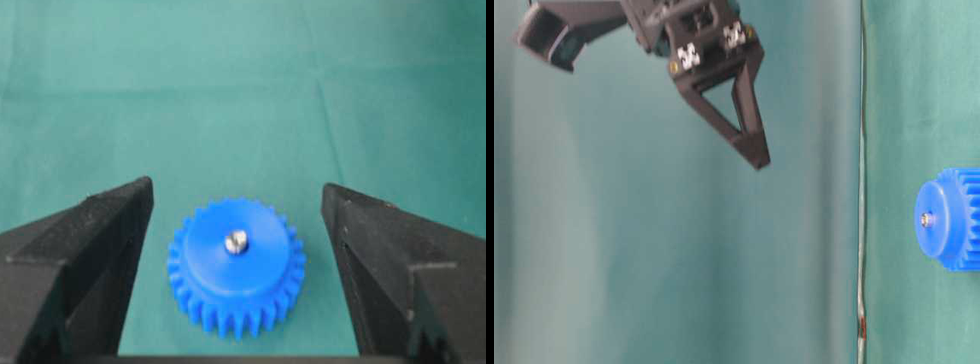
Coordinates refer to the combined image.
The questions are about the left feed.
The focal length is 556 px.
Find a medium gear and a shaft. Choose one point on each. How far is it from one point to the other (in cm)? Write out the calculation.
Medium gear: at (236, 266), depth ≈ 29.9 cm
Shaft: at (236, 241), depth ≈ 30.6 cm
Offset across the image ≈ 1.3 cm
Depth offset = 30.6 - 29.9 = 0.7 cm
Distance = √(offset across the image² + depth offset²) = √(1.3² + 0.7²) = 1.5 cm
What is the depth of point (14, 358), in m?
0.079
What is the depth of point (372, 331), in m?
0.125
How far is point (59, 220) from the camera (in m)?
0.113
